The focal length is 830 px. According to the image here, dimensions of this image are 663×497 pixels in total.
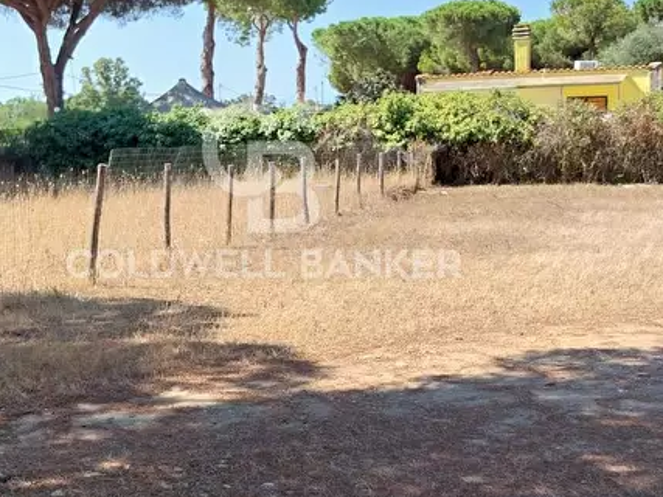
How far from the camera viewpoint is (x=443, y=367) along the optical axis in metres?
5.07

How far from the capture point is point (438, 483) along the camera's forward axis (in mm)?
3055

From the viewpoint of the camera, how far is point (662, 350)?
17.8 ft

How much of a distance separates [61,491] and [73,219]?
323 inches

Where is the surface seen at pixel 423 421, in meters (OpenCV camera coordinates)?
(0.42, 0.80, 3.91)

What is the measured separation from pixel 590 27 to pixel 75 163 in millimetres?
32713

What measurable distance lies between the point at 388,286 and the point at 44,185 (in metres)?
10.7

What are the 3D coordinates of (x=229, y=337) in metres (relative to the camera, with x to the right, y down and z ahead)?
(-0.74, 0.64, 5.97)

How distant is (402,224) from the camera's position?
1271 centimetres

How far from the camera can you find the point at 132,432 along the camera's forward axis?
3879 mm

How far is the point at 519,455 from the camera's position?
3373 mm

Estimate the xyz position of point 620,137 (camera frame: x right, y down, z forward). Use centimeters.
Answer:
(720, -279, 2119)

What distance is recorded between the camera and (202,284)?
8.02 meters

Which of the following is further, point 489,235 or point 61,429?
point 489,235

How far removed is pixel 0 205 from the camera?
11.6 metres

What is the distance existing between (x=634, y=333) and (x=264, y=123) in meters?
16.7

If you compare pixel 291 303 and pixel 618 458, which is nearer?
pixel 618 458

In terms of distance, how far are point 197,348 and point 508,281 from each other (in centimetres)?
358

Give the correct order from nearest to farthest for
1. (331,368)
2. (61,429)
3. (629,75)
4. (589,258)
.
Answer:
(61,429) → (331,368) → (589,258) → (629,75)

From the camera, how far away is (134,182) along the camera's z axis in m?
15.2

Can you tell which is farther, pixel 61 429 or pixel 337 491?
pixel 61 429

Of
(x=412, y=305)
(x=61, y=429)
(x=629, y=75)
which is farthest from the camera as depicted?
(x=629, y=75)

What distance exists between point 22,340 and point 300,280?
10.1 ft
